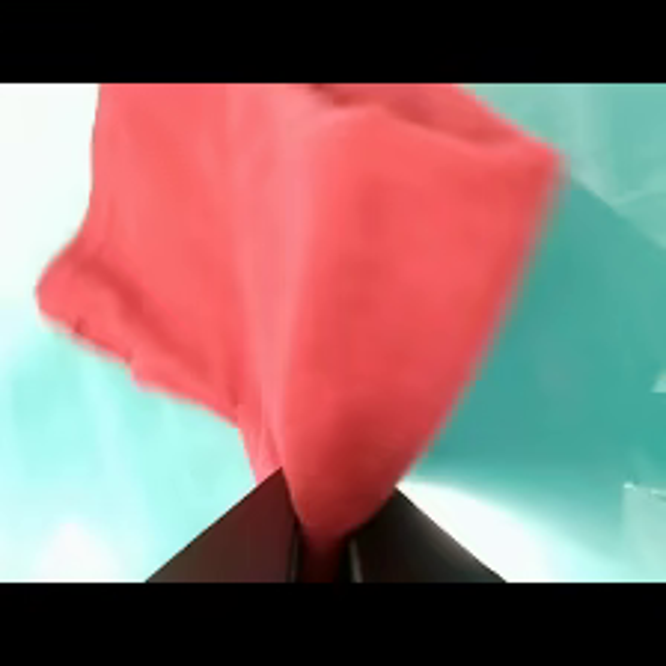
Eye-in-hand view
What is the distance between the camera and the point at (34, 194)? I need it in centimetres. 44.3
How distant is the point at (63, 167) from the point at (408, 566)? I need it in centimetres. 39.2
Camera distance of the point at (87, 503)? I need it in centimetres. 42.7
Tell me how far into the scene the point at (22, 173) sits, measured from the camera. I need it in centimetres. 44.6
checking depth order, the point at (63, 167) or the point at (408, 566) nearer the camera? point at (408, 566)
The point at (93, 420) is how far from the camera? I need it in centimetres. 42.2
Report the depth value at the point at (108, 396). I need it in centimetres. 41.5
